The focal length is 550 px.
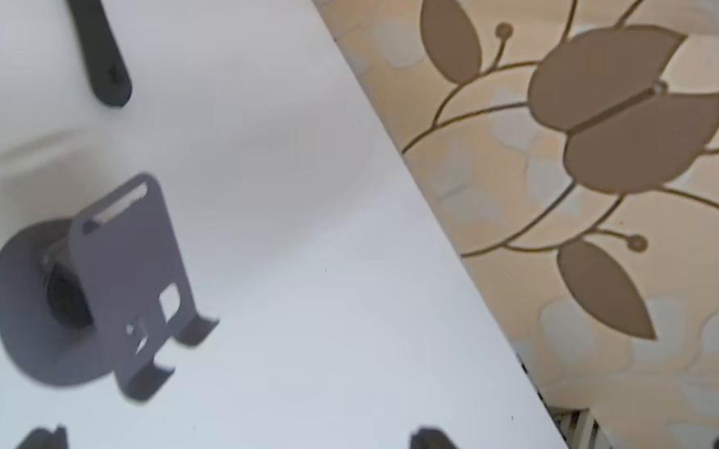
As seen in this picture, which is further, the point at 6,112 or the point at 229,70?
the point at 229,70

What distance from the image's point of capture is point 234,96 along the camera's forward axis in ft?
1.401

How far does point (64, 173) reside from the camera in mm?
290

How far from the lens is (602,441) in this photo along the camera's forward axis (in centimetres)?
68.2

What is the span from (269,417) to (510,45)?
435 millimetres

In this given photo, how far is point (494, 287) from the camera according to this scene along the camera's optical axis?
0.696 m

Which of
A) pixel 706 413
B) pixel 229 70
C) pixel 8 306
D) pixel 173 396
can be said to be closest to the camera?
pixel 8 306

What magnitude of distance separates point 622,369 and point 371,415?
1.157 feet

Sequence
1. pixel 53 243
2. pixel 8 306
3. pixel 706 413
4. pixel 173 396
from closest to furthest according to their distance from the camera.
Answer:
pixel 8 306 → pixel 53 243 → pixel 173 396 → pixel 706 413

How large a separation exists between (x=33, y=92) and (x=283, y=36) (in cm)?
27.1

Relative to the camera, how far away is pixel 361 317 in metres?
0.448

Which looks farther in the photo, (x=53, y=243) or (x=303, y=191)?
(x=303, y=191)

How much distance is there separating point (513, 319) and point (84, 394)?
1.739ft

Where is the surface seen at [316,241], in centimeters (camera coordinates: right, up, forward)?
(-3.6, -1.1, 44.1)

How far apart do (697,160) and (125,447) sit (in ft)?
1.748

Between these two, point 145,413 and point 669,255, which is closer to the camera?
point 145,413

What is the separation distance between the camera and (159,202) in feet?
0.838

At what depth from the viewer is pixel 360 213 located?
19.65 inches

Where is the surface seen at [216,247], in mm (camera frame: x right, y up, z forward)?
(-97, -14, 360)

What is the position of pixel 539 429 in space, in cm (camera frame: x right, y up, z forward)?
(15.6, -17.2, 58.4)

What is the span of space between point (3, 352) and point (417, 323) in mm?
337

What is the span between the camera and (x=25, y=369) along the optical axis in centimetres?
24.4

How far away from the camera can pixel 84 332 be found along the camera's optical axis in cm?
27.2
